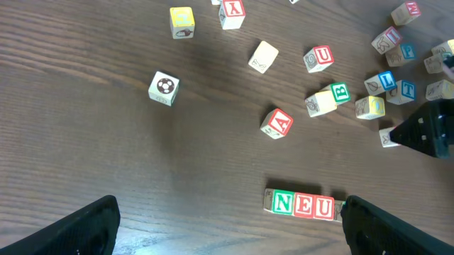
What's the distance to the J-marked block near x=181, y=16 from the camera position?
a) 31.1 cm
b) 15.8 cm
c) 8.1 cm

a

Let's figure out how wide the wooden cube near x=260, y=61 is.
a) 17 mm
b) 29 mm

b

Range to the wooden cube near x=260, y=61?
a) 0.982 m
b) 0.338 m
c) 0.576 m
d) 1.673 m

b

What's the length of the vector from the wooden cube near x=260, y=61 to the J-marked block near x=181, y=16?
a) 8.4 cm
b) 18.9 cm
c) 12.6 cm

c

